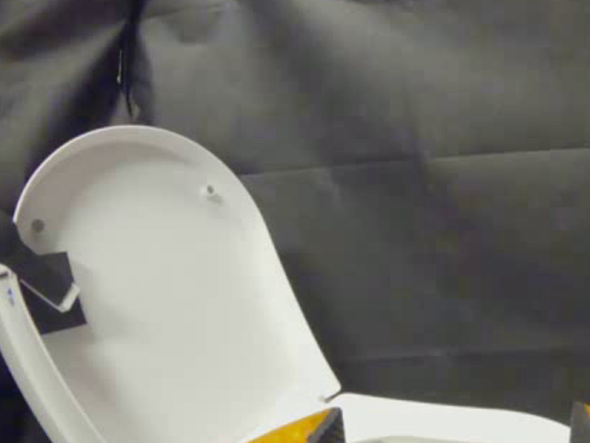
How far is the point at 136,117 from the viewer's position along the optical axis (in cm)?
81.6

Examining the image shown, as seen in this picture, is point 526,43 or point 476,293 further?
point 476,293

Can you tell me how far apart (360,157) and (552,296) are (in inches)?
15.36

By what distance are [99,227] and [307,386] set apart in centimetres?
31.8

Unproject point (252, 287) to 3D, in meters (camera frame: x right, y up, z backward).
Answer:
(-0.054, -0.089, -0.560)

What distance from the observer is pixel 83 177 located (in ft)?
1.398

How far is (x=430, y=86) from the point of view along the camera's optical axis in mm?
655

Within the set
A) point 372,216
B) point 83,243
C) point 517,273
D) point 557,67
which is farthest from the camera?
point 372,216

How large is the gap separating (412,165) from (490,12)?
0.299m

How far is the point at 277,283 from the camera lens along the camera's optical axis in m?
0.562

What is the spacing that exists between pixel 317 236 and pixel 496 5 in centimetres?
50.6

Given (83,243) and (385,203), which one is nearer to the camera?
(83,243)

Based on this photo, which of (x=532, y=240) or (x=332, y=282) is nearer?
(x=532, y=240)

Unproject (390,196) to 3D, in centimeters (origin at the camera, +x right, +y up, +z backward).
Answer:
(14.6, 4.4, -70.9)

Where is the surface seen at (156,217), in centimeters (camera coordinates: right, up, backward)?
(-15.4, 0.5, -49.8)

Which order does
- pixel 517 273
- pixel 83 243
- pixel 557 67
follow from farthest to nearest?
pixel 517 273 > pixel 557 67 > pixel 83 243

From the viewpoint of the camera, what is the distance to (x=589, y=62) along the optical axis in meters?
0.552

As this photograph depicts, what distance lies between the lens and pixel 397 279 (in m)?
0.728

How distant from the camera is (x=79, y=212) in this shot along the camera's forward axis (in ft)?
1.415

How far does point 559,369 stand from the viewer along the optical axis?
25.38 inches

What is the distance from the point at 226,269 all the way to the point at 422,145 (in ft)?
1.166

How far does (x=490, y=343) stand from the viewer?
684mm

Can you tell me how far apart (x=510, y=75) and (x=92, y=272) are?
2.022 ft
